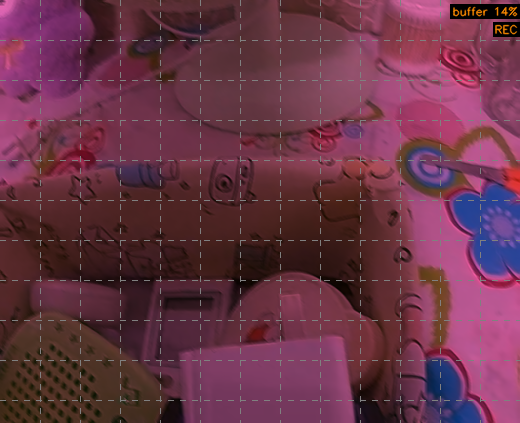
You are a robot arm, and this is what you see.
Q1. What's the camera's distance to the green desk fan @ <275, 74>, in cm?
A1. 31.4

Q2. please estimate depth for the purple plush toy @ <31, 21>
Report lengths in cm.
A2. 31.4

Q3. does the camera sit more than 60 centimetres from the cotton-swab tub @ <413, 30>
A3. No

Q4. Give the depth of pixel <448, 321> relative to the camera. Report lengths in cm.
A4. 20.7

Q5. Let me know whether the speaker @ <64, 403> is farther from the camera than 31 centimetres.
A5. No

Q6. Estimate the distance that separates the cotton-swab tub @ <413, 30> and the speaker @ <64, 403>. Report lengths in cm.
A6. 35.2

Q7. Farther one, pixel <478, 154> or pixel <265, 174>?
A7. pixel <478, 154>

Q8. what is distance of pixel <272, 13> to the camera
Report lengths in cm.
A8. 29.0

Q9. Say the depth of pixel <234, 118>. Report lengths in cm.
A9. 30.9

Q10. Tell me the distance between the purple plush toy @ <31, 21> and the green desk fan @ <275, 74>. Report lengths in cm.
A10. 23.9

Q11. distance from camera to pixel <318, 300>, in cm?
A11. 14.9

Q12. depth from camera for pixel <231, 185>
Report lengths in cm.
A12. 15.7

